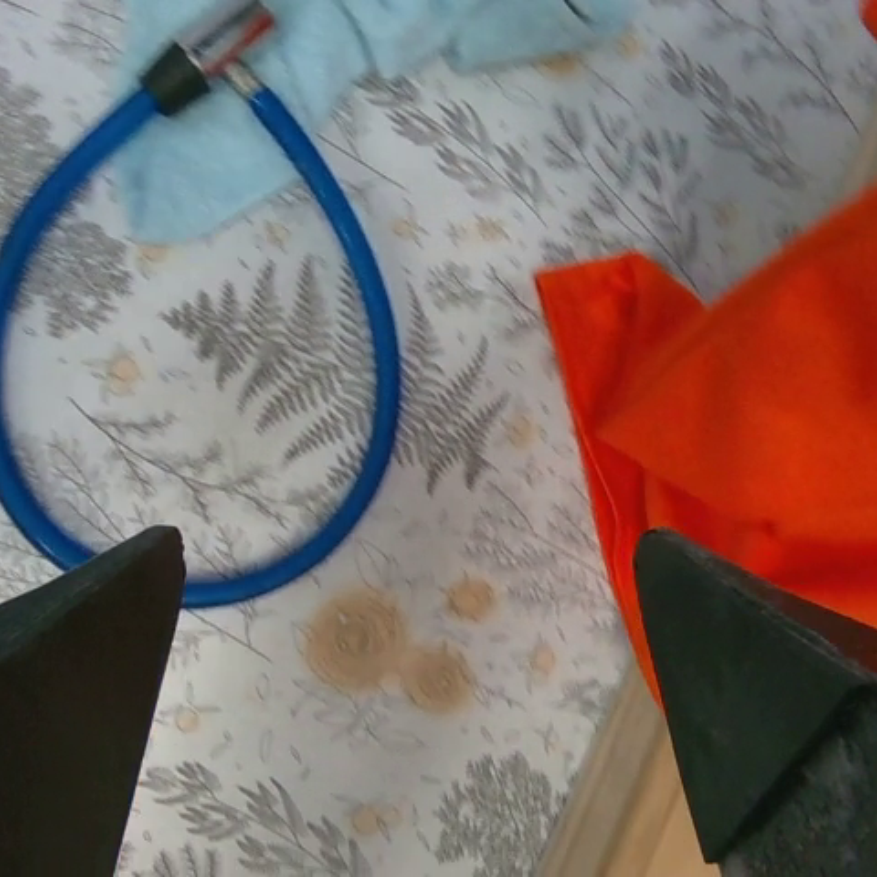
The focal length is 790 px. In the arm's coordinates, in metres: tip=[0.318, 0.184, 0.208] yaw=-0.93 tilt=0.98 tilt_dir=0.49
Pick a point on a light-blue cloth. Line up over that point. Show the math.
Light-blue cloth: at (203, 165)
Going straight down, the gripper lands at: (315, 532)
Error right in the image ≈ -0.049 m
Error up in the image ≈ 0.153 m
Image right, in the arm's axes = (cos(yaw), sin(yaw)) = (cos(-0.93), sin(-0.93)) = (0.598, -0.802)
Image up, in the arm's axes = (-sin(yaw), cos(yaw)) = (0.802, 0.598)
Move = error right × image right + error up × image up = -0.049 × (0.598, -0.802) + 0.153 × (0.802, 0.598) = (0.093, 0.131) m
Goal = tip + move = (0.318, 0.184) + (0.093, 0.131) = (0.411, 0.315) m
Distance to move = √(0.093² + 0.131²) = 0.161 m
Already lined up (within 0.02 m)? 0.161 ≥ 0.02, so no
